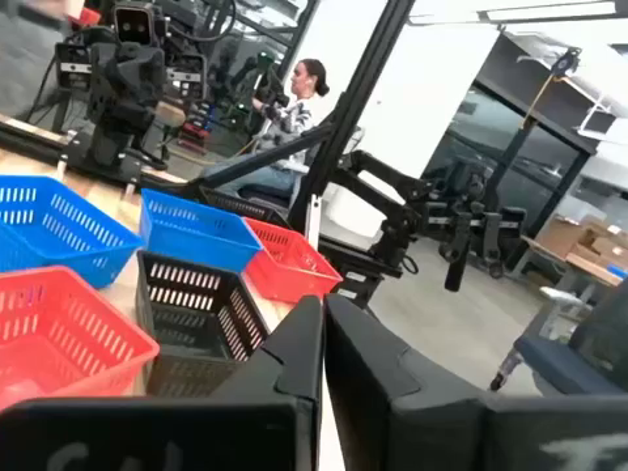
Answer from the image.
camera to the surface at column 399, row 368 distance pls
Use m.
about 0.068 m
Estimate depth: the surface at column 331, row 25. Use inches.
about 102.2 in
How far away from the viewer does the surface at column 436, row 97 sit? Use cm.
about 264.9 cm
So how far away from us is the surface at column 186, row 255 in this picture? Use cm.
about 52.0 cm
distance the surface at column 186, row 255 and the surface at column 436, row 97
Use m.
about 2.467 m
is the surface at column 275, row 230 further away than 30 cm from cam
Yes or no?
yes
